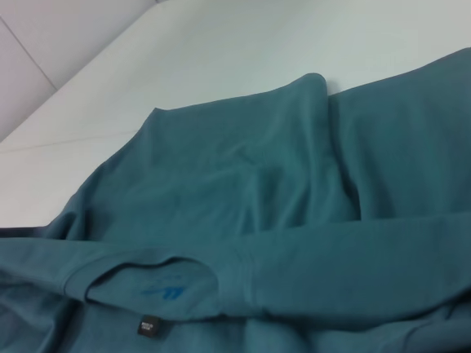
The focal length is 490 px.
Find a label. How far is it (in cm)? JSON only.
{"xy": [148, 327], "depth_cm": 36.9}
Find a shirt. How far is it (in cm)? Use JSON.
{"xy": [269, 198], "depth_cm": 43.0}
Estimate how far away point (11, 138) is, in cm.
94.5
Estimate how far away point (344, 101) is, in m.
0.504
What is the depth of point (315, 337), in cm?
30.2
